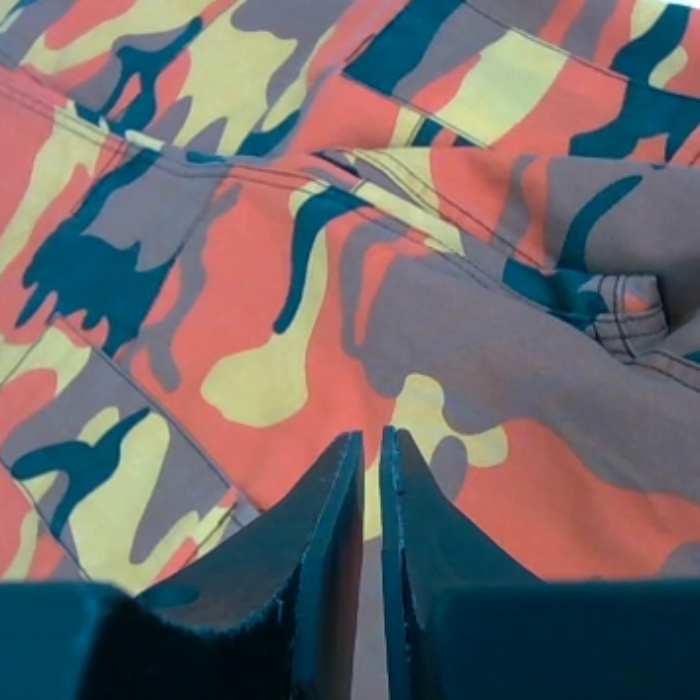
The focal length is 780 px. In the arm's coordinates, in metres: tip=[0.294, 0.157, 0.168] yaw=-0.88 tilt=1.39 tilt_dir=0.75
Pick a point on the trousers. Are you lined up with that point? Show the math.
Trousers: pixel (257, 227)
Spot straight below the gripper: (509, 589)
Error right in the image ≈ -0.096 m
Error up in the image ≈ 0.157 m
Image right, in the arm's axes = (cos(yaw), sin(yaw)) = (cos(-0.88), sin(-0.88)) = (0.637, -0.771)
Image up, in the arm's axes = (-sin(yaw), cos(yaw)) = (0.771, 0.637)
Move = error right × image right + error up × image up = -0.096 × (0.637, -0.771) + 0.157 × (0.771, 0.637) = (0.060, 0.174) m
Goal = tip + move = (0.294, 0.157) + (0.060, 0.174) = (0.354, 0.331) m
Distance to move = √(0.060² + 0.174²) = 0.184 m
Lined up (within 0.02 m)? 0.184 ≥ 0.02, so no
